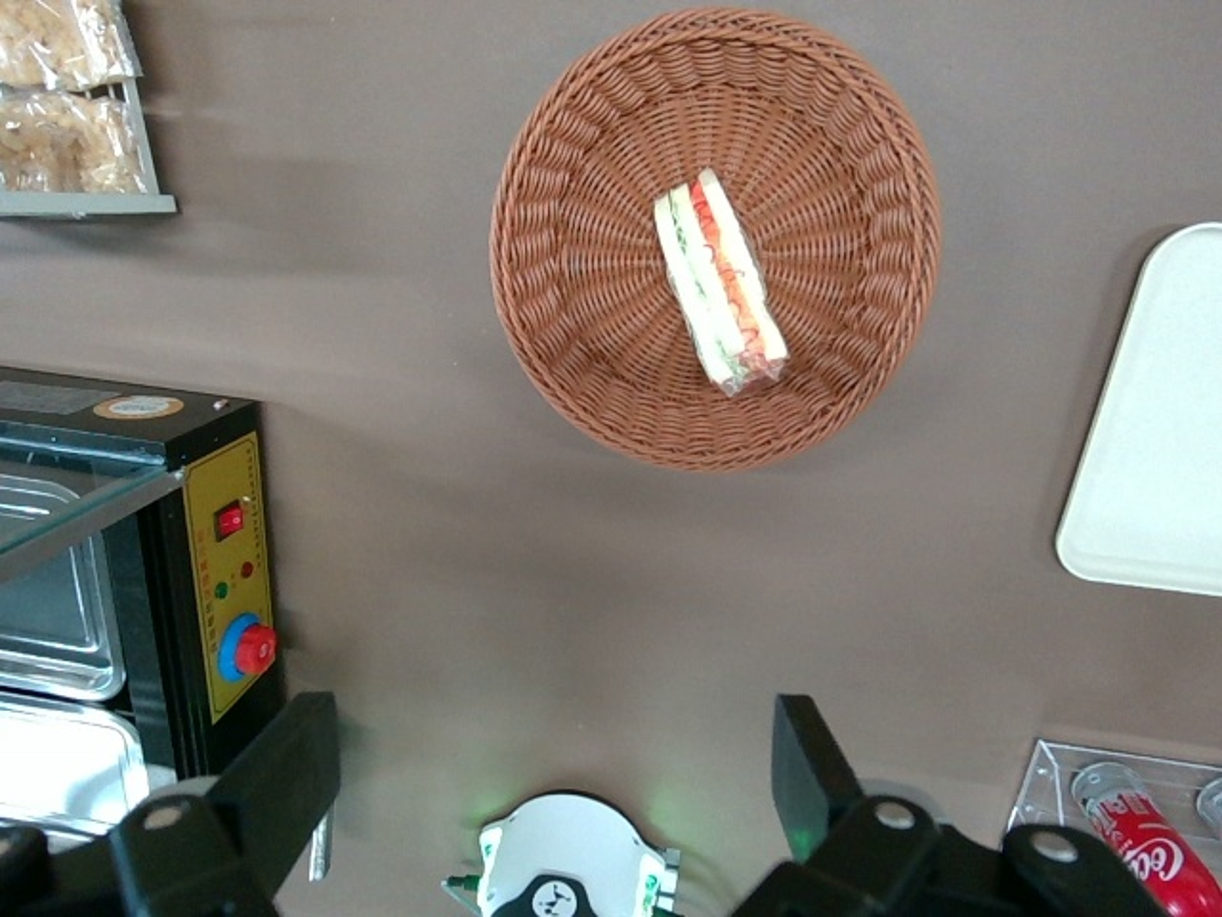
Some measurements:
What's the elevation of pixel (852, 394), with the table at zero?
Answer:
roughly 2.0 in
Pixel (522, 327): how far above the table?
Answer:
roughly 1.7 in
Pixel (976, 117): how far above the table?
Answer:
roughly 0.0 in
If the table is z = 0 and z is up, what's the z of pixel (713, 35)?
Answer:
roughly 1.8 in
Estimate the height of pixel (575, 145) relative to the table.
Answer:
roughly 0.6 in
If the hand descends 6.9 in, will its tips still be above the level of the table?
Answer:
yes
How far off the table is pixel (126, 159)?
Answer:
roughly 1.9 in
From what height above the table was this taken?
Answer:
roughly 21.9 in
